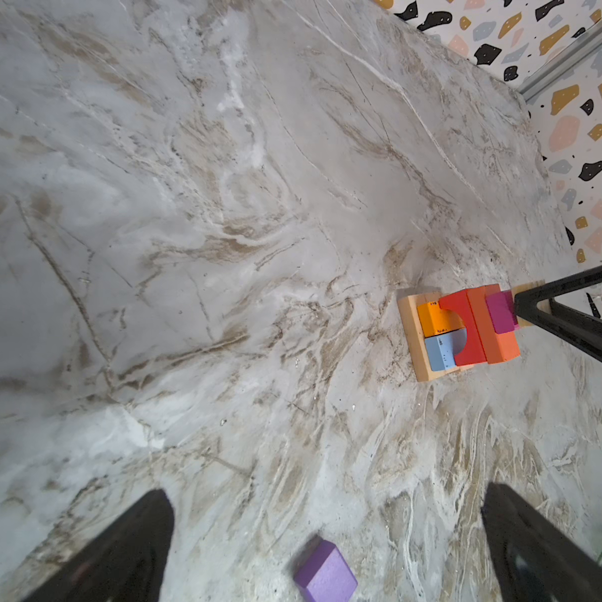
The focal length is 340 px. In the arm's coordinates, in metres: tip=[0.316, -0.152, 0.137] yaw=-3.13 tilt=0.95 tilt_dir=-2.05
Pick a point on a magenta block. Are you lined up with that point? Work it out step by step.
Magenta block: at (500, 312)
Spot straight below the gripper: (200, 476)
Gap right in the image: about 0.195 m
Gap up in the image: about 0.107 m
Image right, in the arm's axes = (cos(yaw), sin(yaw)) = (cos(-3.13), sin(-3.13)) = (-1.000, -0.012)
Image up, in the arm's axes = (-sin(yaw), cos(yaw)) = (0.012, -1.000)
Move = gap right * image right + gap up * image up = 0.195 * (-1.000, -0.012) + 0.107 * (0.012, -1.000) = (-0.194, -0.109) m
New position = tip + move = (0.316, -0.152) + (-0.194, -0.109) = (0.122, -0.261) m
Length of the move = sqrt((-0.194)^2 + (-0.109)^2) = 0.223 m
Lined up (within 0.02 m)? 0.223 >= 0.02, so no
